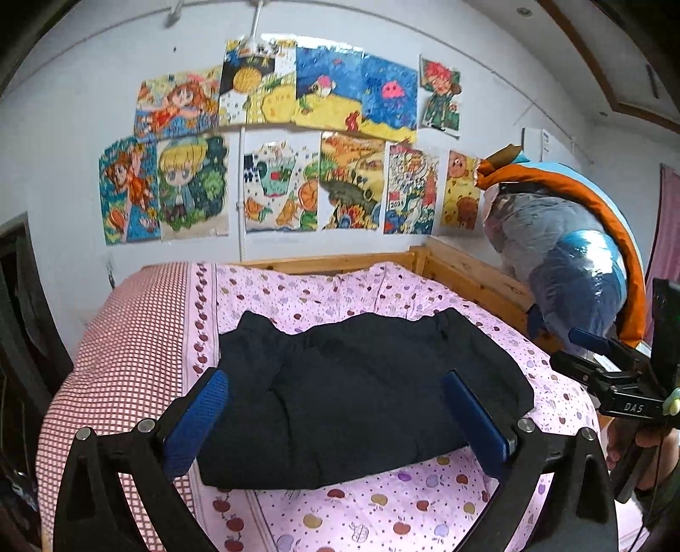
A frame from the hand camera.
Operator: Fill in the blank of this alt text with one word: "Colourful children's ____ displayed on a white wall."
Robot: Drawings
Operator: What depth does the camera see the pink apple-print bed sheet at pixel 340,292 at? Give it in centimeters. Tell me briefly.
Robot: 72.6 cm from the camera.
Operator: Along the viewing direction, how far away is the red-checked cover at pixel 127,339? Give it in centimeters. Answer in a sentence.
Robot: It's 34.5 cm away.
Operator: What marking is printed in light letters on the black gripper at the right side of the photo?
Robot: DAS
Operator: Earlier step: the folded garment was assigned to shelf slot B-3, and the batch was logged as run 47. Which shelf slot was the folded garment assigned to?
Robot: The folded garment was assigned to shelf slot B-3.
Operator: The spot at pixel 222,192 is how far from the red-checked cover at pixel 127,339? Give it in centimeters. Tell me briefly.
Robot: About 60.0 cm apart.
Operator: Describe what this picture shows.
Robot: A dark piece of cloth is spread on a bed below a white wall covered in colourful drawings, with black and blue gripper jaws in the foreground and another gripper held by a hand at the right.
